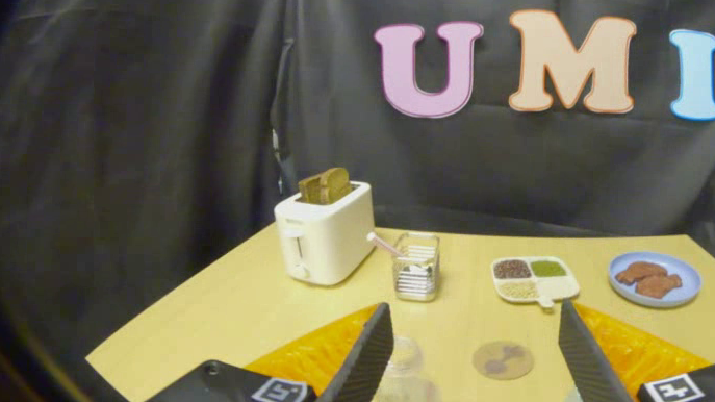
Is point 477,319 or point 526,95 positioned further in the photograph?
point 526,95

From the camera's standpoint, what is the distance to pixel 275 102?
1007 millimetres

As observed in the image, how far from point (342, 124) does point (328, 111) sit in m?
0.064

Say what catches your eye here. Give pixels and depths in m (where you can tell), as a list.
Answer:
- round coaster (503, 359): 0.385 m
- toaster (325, 237): 0.576 m
- clear bottle (409, 398)

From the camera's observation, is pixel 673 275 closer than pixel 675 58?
Yes

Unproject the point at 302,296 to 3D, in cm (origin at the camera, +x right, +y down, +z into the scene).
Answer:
(-11.1, 19.3, 59.6)

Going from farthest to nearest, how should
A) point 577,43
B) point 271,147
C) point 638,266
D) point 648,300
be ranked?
1. point 271,147
2. point 577,43
3. point 638,266
4. point 648,300

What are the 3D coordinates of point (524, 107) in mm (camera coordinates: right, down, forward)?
(413, -276, 763)

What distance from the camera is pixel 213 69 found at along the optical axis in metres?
0.845

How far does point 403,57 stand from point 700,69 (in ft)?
2.833

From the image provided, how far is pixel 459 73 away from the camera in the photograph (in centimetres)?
80.6

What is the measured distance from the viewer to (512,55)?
2.405 ft

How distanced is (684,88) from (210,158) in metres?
1.340

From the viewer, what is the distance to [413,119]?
903 millimetres

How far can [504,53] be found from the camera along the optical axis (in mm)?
740

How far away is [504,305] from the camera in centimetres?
50.6

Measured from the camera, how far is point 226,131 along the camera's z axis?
3.065 feet

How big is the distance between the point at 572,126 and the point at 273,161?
888 mm
